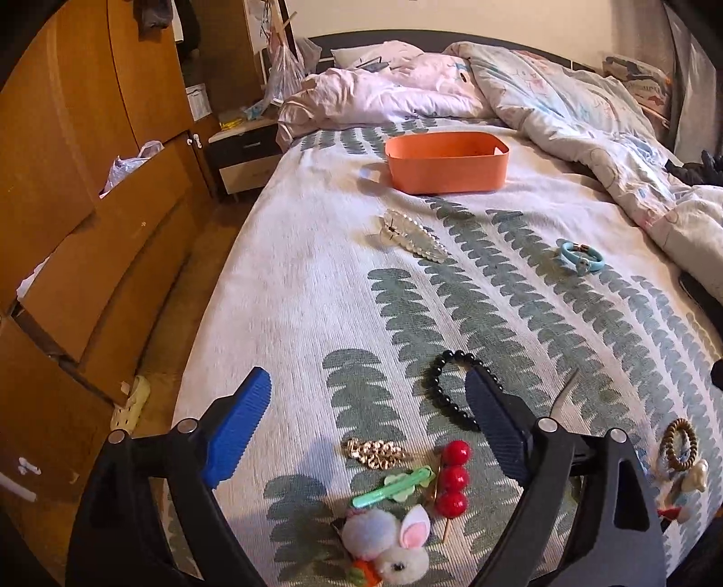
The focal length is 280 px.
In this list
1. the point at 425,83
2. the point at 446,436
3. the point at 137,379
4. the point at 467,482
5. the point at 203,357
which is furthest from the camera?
the point at 425,83

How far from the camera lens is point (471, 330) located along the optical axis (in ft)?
0.775

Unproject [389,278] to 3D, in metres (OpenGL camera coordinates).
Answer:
(0.027, 0.017, -0.292)

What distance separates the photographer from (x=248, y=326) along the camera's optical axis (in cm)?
26.4

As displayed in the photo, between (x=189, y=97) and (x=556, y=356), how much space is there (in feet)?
6.053

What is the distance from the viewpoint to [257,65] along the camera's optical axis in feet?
3.593

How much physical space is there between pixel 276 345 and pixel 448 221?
0.875 ft

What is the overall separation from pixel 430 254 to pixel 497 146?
285mm

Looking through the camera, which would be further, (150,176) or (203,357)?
(150,176)

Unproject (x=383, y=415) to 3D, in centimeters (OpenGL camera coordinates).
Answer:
(1.5, -8.9, -19.1)

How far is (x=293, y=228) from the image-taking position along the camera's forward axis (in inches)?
14.77

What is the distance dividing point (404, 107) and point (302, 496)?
903 mm

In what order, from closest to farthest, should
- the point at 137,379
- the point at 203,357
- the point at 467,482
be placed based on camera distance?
the point at 467,482
the point at 203,357
the point at 137,379

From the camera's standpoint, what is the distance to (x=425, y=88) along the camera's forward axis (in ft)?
2.522

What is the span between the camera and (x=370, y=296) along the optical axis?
27.3 cm

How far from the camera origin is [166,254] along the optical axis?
821 millimetres

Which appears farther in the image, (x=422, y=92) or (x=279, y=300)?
(x=422, y=92)

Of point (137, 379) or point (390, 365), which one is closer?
point (390, 365)

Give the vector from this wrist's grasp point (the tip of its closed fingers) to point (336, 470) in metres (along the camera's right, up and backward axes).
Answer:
(-0.018, -0.085, -0.031)

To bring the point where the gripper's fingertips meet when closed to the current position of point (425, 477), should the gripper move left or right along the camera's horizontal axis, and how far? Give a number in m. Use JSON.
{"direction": "right", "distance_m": 0.040}

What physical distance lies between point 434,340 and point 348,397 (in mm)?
91

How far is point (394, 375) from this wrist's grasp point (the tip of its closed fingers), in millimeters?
92

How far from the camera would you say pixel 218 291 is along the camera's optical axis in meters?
0.332

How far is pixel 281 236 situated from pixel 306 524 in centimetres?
33.6

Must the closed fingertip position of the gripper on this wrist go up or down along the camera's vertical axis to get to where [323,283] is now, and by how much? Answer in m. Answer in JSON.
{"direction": "up", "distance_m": 0.046}

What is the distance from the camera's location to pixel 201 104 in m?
1.182

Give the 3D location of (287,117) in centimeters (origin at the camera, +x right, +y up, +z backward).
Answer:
(-25.6, 59.9, -78.5)
